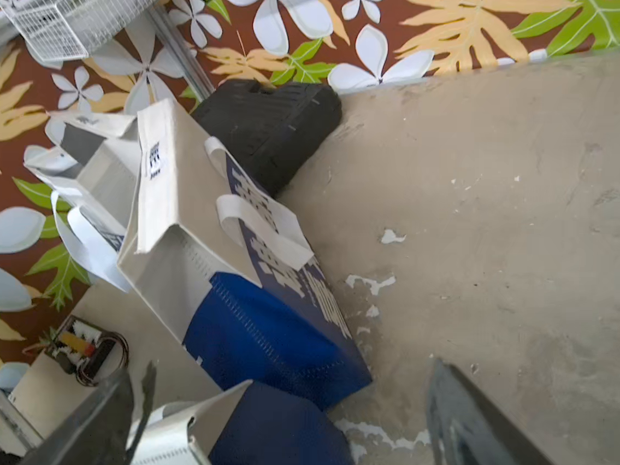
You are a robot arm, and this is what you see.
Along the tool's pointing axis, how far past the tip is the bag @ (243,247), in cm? 16.3
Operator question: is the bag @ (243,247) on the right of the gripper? no
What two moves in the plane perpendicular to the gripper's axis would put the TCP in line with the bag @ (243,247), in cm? left: 2.9, down: 7.8
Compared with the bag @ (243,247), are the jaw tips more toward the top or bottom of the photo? bottom
